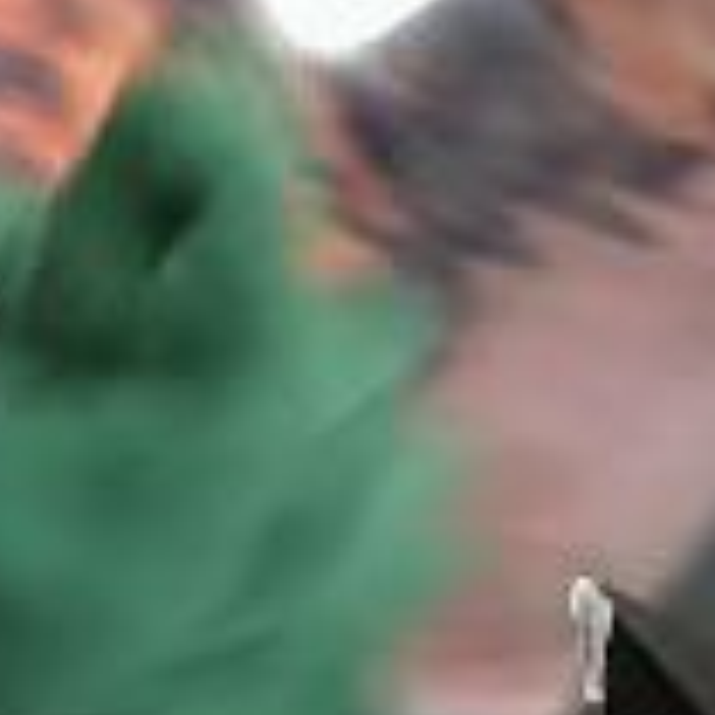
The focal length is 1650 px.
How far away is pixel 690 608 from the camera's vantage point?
726 mm

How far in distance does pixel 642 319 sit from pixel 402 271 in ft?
0.43

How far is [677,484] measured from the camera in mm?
748

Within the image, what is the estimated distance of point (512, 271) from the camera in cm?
73.3

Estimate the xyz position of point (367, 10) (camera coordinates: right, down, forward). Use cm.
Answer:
(0.4, -15.3, 73.5)

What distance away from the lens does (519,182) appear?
751 millimetres

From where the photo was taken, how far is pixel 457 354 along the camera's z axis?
2.305 feet

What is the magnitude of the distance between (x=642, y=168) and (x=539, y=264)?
0.09m

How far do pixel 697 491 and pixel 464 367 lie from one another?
131mm

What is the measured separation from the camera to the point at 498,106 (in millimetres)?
758

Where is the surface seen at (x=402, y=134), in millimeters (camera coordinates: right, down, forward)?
(19, -97, 722)

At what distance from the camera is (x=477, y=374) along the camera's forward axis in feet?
2.31

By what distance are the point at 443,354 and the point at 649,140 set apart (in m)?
0.18

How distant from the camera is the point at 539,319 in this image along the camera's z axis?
734mm

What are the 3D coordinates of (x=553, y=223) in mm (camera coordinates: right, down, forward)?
(88, -60, 755)

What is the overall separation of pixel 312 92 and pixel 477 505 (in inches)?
7.34

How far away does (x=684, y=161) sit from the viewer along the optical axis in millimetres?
811

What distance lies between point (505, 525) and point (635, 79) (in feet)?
0.81
